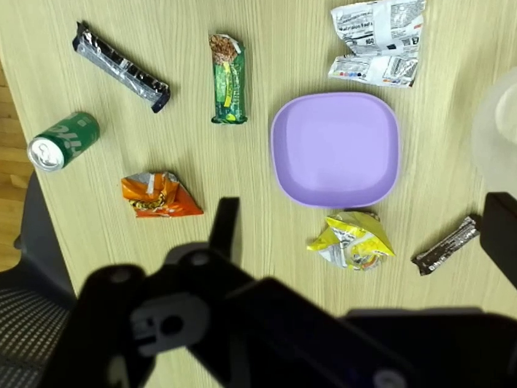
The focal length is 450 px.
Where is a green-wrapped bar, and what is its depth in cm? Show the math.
Position in the image: (229, 84)
Edges: (226, 34), (229, 124)
Size in pixels = sqrt((229 - 226)^2 + (124 - 34)^2) = 90 px
True size: about 12.7 cm
Depth = focal length * true size / size in pixels = 450 * 12.7 / 90 = 63.5 cm
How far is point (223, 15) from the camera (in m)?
0.609
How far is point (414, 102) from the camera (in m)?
0.631
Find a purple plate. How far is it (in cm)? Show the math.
Position in the image: (334, 198)
Edges: (270, 152), (399, 148)
Size in pixels = sqrt((399 - 270)^2 + (152 - 148)^2) = 129 px
True size: about 18.8 cm
Depth = focal length * true size / size in pixels = 450 * 18.8 / 129 = 65.6 cm
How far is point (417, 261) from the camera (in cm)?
73.6
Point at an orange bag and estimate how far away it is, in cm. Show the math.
Position in the image: (160, 194)
Edges: (123, 196), (189, 193)
Size in pixels = sqrt((189 - 123)^2 + (196 - 193)^2) = 66 px
True size: about 10.2 cm
Depth = focal length * true size / size in pixels = 450 * 10.2 / 66 = 69.5 cm
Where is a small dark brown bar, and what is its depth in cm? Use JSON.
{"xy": [447, 244], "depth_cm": 70.7}
